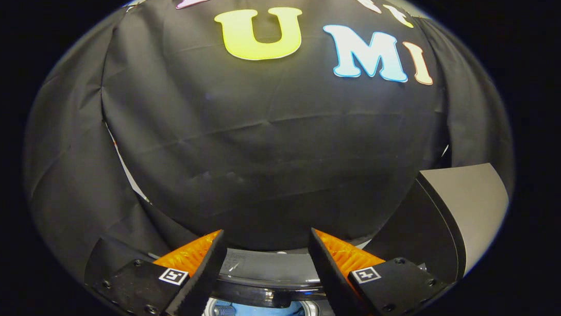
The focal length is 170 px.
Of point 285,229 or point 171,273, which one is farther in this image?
point 285,229

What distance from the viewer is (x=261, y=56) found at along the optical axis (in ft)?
1.680

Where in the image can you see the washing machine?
(266, 281)

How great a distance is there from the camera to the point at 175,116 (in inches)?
20.05

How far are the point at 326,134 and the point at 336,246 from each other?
615mm

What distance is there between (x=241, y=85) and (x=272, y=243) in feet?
3.160

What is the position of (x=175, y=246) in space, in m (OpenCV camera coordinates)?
(-0.471, 0.451, 0.548)

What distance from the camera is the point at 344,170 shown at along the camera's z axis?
0.751 meters

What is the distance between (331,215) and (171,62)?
1123mm

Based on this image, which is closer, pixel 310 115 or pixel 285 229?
pixel 310 115

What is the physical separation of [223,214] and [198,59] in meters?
0.774

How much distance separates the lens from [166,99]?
1.538 ft

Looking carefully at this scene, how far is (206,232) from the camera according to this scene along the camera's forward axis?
0.726 metres

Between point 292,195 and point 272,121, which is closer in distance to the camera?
point 272,121

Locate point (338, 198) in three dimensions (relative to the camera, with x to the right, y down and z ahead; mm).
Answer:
(305, 239, 824)

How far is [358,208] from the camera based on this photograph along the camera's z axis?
2.851ft

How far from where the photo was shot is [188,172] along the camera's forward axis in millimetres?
608

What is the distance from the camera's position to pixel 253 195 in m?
0.740
